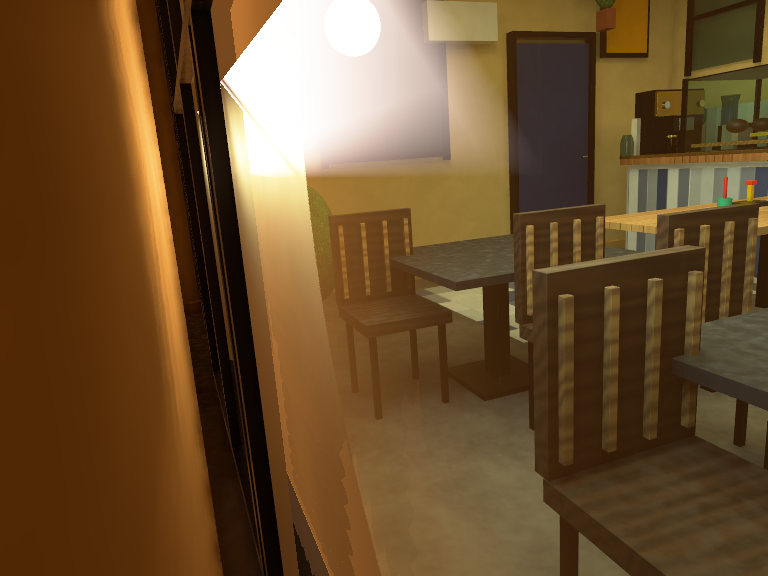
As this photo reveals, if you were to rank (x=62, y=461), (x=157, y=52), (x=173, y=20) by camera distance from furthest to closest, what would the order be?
(x=157, y=52), (x=173, y=20), (x=62, y=461)

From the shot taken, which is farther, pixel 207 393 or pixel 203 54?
pixel 207 393

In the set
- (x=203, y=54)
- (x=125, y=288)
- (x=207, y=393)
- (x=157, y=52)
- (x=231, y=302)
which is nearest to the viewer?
(x=125, y=288)

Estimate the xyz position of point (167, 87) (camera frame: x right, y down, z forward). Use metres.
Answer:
(-1.906, -1.765, 4.864)

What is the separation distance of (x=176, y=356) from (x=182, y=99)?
1.846 m

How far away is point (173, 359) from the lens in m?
0.348

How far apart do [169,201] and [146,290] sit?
525.4cm

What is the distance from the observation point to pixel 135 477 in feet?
0.296

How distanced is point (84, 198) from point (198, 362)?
3.789 m

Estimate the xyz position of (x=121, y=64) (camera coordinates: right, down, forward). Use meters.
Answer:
(-0.126, -0.108, 0.266)

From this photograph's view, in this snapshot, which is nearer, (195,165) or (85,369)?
(85,369)

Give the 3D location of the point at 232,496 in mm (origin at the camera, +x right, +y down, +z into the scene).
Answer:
(-576, 792, 2099)

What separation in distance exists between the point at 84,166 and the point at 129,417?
42 mm

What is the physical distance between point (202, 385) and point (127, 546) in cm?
337.3

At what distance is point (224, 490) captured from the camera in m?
2.143

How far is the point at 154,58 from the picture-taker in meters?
4.788

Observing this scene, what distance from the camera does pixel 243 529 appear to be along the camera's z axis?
6.231ft

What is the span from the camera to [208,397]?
305.6 cm

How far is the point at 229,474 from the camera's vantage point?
2.255m

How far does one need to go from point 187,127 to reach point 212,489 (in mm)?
1384

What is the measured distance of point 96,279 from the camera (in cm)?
8.1

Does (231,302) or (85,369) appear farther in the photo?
(231,302)

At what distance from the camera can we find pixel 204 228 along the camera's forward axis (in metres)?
2.121
